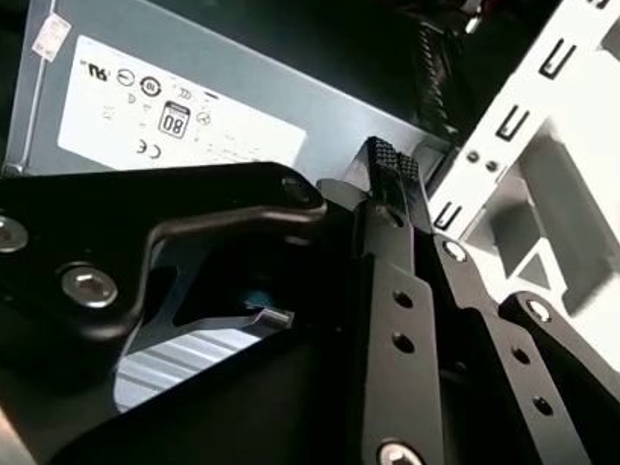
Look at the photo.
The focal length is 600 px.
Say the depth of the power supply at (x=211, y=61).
Estimated at 19.3 centimetres.
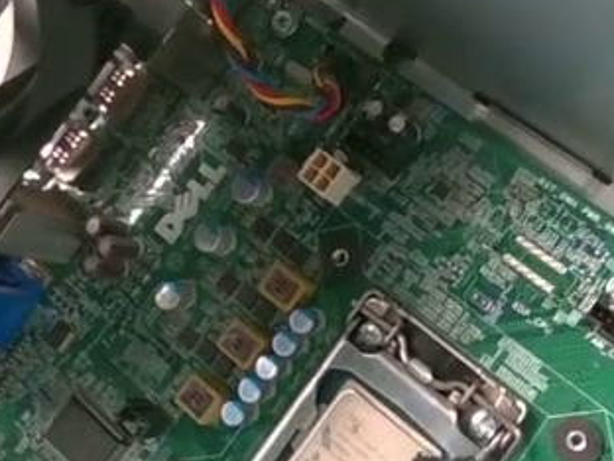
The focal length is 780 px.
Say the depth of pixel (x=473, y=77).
Estimated at 19.6 centimetres.
